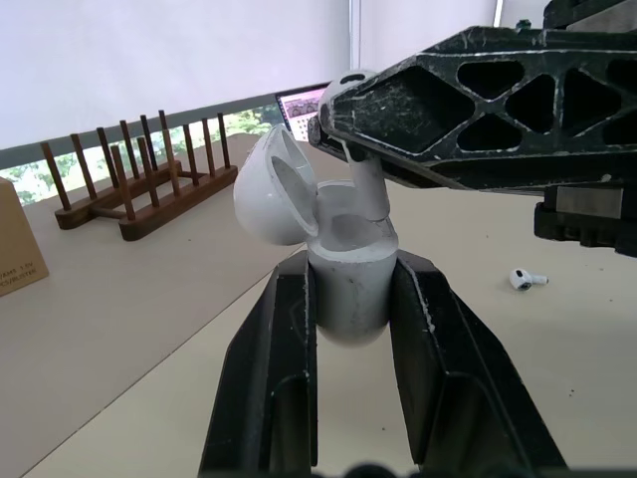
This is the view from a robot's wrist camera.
Question: The spot at pixel (x=529, y=308) vs the white earbud case at (x=348, y=270): is the first one nearer the camera?
Answer: nope

Question: the spot at pixel (x=147, y=361) further from lens than the spot at pixel (x=230, y=389)
Answer: yep

Question: Which sits further from the lens, the spot at pixel (x=561, y=284) or the spot at pixel (x=302, y=352)? Reply in plain English.
Answer: When the spot at pixel (x=302, y=352) and the spot at pixel (x=561, y=284) are compared by camera distance, the farther is the spot at pixel (x=561, y=284).

Question: Give me the depth of the spot at pixel (x=485, y=147). Give it in centimeters. Reply in plain English.
Answer: The depth at the spot at pixel (x=485, y=147) is 6.6 cm.

Question: Let me know the depth of the spot at pixel (x=348, y=299). Give it in centimeters. Reply in plain English.
Answer: The photo places the spot at pixel (x=348, y=299) at a depth of 8.4 cm.

Question: I'm wondering how far the white earbud case at (x=348, y=270) is from the spot at pixel (x=348, y=299). Give it in centimeters. Reply in plain English.
Answer: The direct distance between the spot at pixel (x=348, y=299) and the white earbud case at (x=348, y=270) works out to 0.8 cm.

